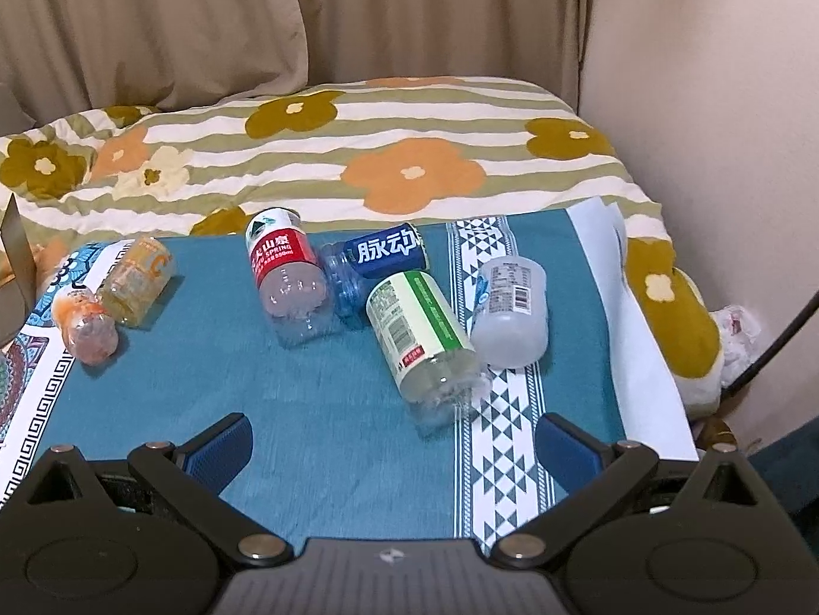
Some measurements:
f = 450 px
Is the white cup at [511, 310] narrow enough for the robot's fingers, which open to 4 centimeters? Yes or no? No
what's the camera-frame offset from the red-label cup at [289, 280] to the white cup at [511, 310] (left/right, up/down, forward/back)? Right by 17.0 centimeters; down by 2.4 centimeters; back by 4.4 centimeters
Vertical direction only, in the image: which way is the yellow cup at [137, 283] from the blue cloth at [324, 423], up or down? Up
In the photo, is the blue cloth at [324, 423] further right or further left than the yellow cup at [137, 283]? Right
